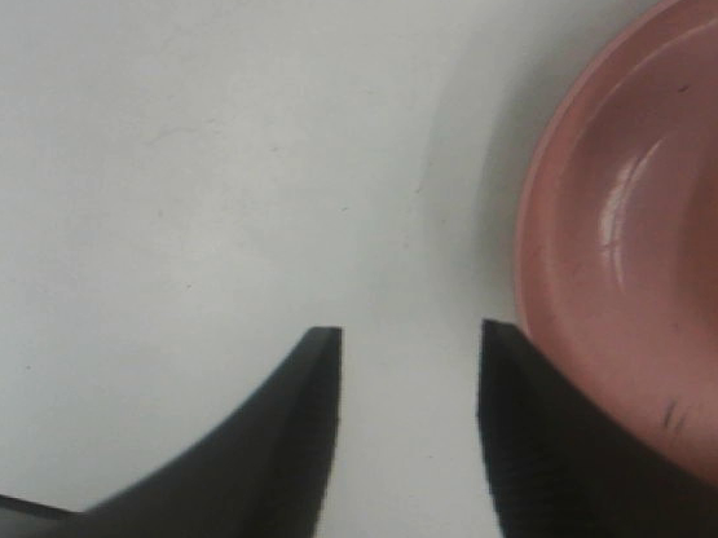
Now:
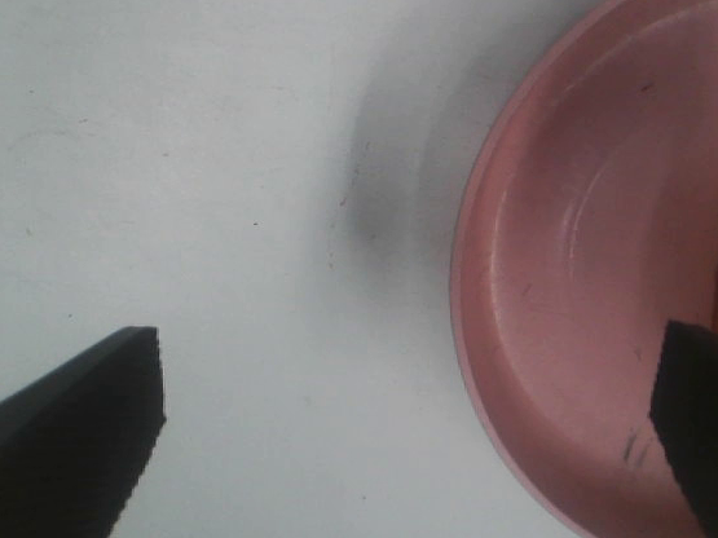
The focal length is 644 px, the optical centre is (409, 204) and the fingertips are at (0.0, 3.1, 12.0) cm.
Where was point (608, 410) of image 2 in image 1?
[650, 378]
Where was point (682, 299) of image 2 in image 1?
[715, 277]
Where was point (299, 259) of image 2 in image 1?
[381, 240]
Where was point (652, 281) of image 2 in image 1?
[689, 261]
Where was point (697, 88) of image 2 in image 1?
out of view
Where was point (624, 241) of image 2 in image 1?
[663, 225]
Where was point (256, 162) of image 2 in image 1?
[348, 155]
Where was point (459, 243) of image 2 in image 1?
[520, 221]
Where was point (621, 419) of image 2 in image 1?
[662, 387]
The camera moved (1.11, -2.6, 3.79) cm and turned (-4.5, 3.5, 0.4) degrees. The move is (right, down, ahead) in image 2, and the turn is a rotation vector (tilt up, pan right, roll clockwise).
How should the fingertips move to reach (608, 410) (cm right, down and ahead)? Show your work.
Same point in image 1: (650, 378)
Lens distortion: small
Corrected for the turn = (650, 378) rotated by (4.5, -3.5, -0.4) degrees = (603, 320)
Parallax in y = 320 - 410 = -90 px
Pixels from centre = 320 - 204 = 116 px
Depth = (focal length × move down - pixels from centre × move ahead) / parallax = (644 × (-2.6) - 116 × 3.79) / (-90) = (-1674.4 - 439.64) / (-90) = -2114.04 / (-90) = 23.5 cm
Right of the camera = (x - centre x) × depth / focal length = (608 - 409) × 23.5 / 644 = 7.3 cm
Down from the camera = (y - centre y) × depth / focal length = (410 - 204) × 23.5 / 644 = 7.5 cm
Offset = (right, down, depth) - fingertips = (7.3, 7.5, 23.5) - (0.0, 3.1, 12.0) = (7.3, 4.4, 11.5) cm
Would closing now pinch that exact spot? no
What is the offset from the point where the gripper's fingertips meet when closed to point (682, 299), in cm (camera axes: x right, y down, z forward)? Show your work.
Same point in image 1: (715, 277)
Lens distortion: small
Corrected for the turn = (715, 277) rotated by (4.5, -3.5, -0.4) degrees = (667, 223)
Parallax in y = 223 - 299 = -76 px
Pixels from centre = 223 - 204 = 19 px
Depth = (focal length × move down - pixels from centre × move ahead) / parallax = (644 × (-2.6) - 19 × 3.79) / (-76) = (-1674.4 - 72.01) / (-76) = -1746.41 / (-76) = 23.0 cm
Right of the camera = (x - centre x) × depth / focal length = (682 - 409) × 23.0 / 644 = 9.8 cm
Down from the camera = (y - centre y) × depth / focal length = (299 - 204) × 23.0 / 644 = 3.4 cm
Offset = (right, down, depth) - fingertips = (9.8, 3.4, 23.0) - (0.0, 3.1, 12.0) = (9.8, 0.3, 11.0) cm
Would closing now pinch that exact spot? no
